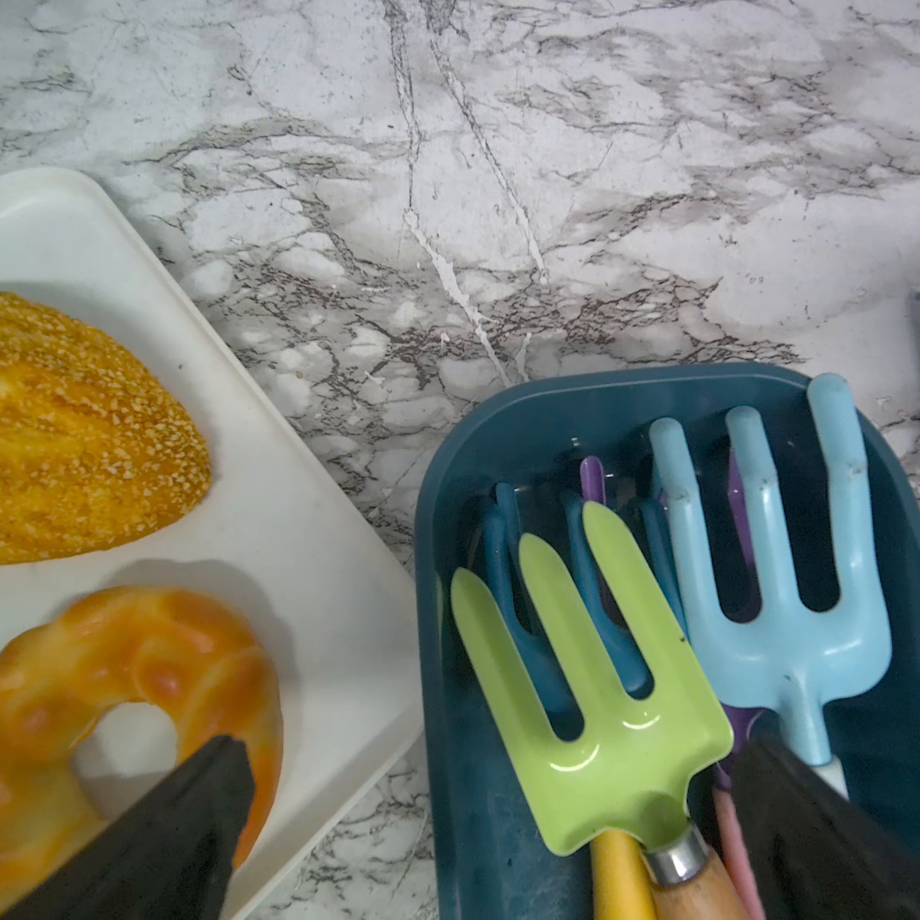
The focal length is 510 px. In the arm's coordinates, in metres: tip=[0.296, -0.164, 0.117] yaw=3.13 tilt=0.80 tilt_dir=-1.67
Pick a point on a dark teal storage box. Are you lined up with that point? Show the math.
Dark teal storage box: at (914, 736)
Going straight down, the gripper lands at: (461, 713)
Offset right in the picture: about 0.144 m
Offset up in the picture: about -0.006 m
Picture right, in the arm's axes = (cos(yaw), sin(yaw)) = (cos(3.13), sin(3.13)) = (-1.000, 0.012)
Picture up, in the arm's axes = (-sin(yaw), cos(yaw)) = (-0.012, -1.000)
Move = offset right * picture right + offset up * picture up = 0.144 * (-1.000, 0.012) + (-0.006) * (-0.012, -1.000) = (-0.144, 0.008) m
Target = tip + move = (0.296, -0.164) + (-0.144, 0.008) = (0.152, -0.156) m
Distance to move = sqrt((-0.144)^2 + 0.008^2) = 0.144 m
Lined up (within 0.02 m)? 0.144 >= 0.02, so no
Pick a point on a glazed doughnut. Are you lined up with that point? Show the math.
Glazed doughnut: at (162, 646)
Going straight down, the gripper lands at: (461, 713)
Offset right in the picture: about -0.101 m
Offset up in the picture: about 0.021 m
Picture right, in the arm's axes = (cos(yaw), sin(yaw)) = (cos(3.13), sin(3.13)) = (-1.000, 0.012)
Picture up, in the arm's axes = (-sin(yaw), cos(yaw)) = (-0.012, -1.000)
Move = offset right * picture right + offset up * picture up = -0.101 * (-1.000, 0.012) + 0.021 * (-0.012, -1.000) = (0.101, -0.022) m
Target = tip + move = (0.296, -0.164) + (0.101, -0.022) = (0.397, -0.186) m
Distance to move = sqrt(0.101^2 + (-0.022)^2) = 0.103 m
Lined up (within 0.02 m)? 0.103 >= 0.02, so no
